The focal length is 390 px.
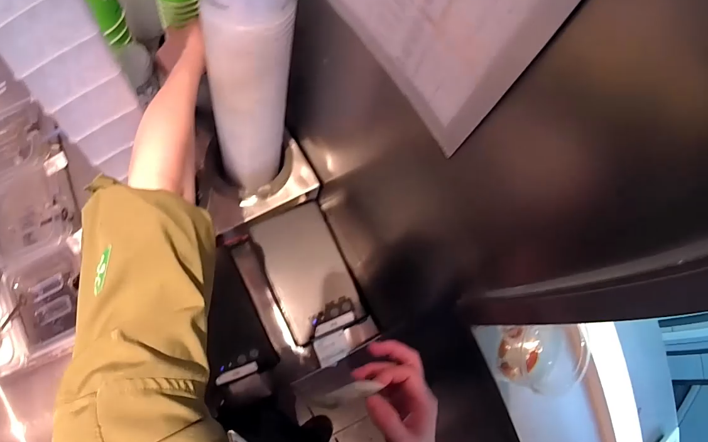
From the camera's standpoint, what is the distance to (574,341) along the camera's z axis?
0.326 metres

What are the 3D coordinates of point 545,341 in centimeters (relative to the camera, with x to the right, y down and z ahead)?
(18.7, 11.3, 32.6)

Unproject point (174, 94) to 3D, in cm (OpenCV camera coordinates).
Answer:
(-16.3, -11.9, 31.9)

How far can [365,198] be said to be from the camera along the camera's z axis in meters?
0.587

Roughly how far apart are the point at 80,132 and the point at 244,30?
0.179 metres

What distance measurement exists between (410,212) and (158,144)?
0.378 meters

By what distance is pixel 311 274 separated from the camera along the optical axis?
0.525 metres

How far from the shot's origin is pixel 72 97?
0.787ft

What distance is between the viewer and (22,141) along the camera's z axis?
487 mm

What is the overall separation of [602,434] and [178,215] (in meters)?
0.462

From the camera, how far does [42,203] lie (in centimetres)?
49.1

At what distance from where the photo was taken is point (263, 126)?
0.482 m

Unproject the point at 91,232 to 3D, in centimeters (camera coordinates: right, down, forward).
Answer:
(-17.0, 0.8, 21.2)

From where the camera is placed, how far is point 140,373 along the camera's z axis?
0.484 feet

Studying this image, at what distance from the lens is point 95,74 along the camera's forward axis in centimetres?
24.0
